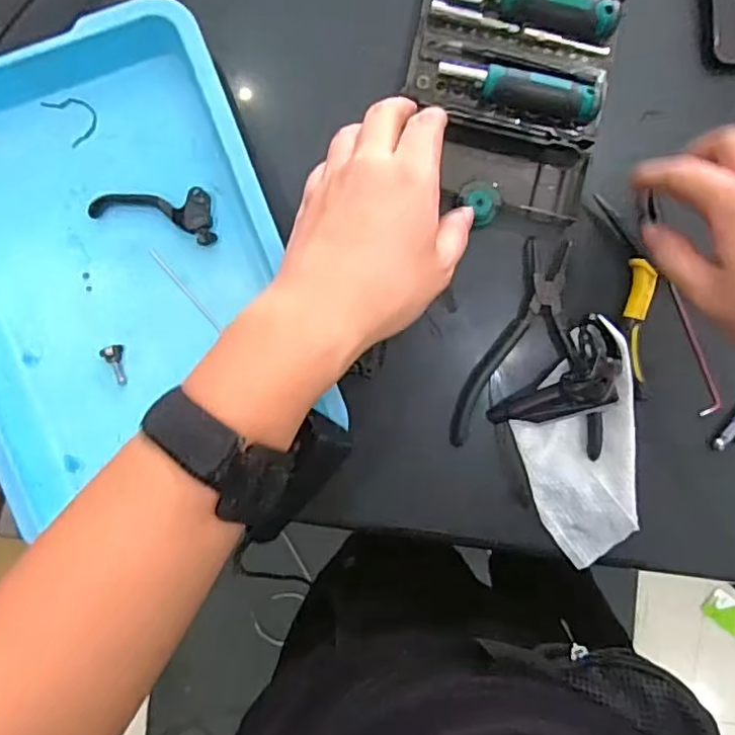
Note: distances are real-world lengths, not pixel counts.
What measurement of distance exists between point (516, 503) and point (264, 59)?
0.76 m

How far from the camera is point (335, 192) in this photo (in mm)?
301

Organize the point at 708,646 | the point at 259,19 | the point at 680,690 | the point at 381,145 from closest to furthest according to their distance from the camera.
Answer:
the point at 381,145 → the point at 680,690 → the point at 259,19 → the point at 708,646

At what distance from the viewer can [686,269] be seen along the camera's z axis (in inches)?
11.99

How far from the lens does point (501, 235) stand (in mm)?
443

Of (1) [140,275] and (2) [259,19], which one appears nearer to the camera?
(1) [140,275]

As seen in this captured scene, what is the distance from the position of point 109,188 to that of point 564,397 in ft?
1.13

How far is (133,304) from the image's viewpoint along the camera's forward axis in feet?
1.47

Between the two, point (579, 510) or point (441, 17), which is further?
point (579, 510)

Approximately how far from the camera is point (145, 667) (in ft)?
0.89

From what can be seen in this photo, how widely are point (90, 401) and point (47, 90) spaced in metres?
0.22

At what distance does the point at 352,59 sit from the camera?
927 millimetres

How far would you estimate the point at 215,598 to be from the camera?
1.40 meters

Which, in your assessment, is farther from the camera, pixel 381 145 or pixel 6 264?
pixel 6 264

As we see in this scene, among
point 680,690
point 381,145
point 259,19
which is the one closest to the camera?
point 381,145

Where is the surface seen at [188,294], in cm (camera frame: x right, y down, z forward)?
(-12.6, -5.3, 44.6)

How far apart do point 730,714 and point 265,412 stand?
1534 mm

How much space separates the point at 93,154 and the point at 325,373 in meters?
0.29

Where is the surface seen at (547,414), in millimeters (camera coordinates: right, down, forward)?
(125, 32, 422)

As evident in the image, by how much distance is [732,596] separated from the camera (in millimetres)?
1334

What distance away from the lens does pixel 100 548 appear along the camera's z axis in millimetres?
253

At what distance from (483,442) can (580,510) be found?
8.7 centimetres

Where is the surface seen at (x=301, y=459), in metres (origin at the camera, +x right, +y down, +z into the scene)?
(-0.033, 0.046, 0.315)
